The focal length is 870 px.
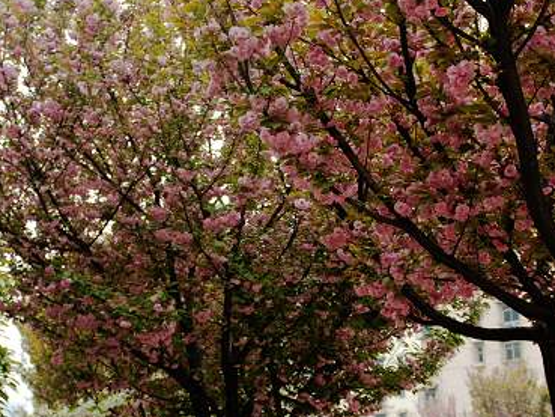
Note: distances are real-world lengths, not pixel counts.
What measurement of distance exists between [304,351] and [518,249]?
357 cm

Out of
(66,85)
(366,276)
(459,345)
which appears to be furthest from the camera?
(459,345)

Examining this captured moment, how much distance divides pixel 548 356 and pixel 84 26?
5.38 meters

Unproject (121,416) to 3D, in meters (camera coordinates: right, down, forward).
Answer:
(-2.84, 3.77, 15.88)

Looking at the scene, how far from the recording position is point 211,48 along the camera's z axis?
251 inches

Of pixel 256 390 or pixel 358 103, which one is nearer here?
pixel 358 103

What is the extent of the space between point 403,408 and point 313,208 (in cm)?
5905

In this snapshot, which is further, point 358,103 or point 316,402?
point 316,402

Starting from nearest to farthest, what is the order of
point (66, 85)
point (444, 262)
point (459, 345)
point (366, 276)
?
point (444, 262) < point (366, 276) < point (66, 85) < point (459, 345)

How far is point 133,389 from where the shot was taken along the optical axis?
10.7 meters

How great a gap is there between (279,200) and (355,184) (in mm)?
3420

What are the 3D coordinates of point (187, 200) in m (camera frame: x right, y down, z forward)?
(-0.86, -0.07, 8.40)

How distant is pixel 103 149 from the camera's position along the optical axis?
28.2ft

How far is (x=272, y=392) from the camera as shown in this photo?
9268mm

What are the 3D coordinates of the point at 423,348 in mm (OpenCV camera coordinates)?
(1781, 1708, 10561)

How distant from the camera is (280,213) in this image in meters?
8.86

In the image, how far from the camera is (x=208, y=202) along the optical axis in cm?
855

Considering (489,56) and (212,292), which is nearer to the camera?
(489,56)

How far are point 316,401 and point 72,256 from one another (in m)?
2.93

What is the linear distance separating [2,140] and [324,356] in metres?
3.86

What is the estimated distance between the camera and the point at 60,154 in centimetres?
854

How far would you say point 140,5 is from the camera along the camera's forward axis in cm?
881

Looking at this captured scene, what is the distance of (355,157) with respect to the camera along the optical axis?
4.94 m
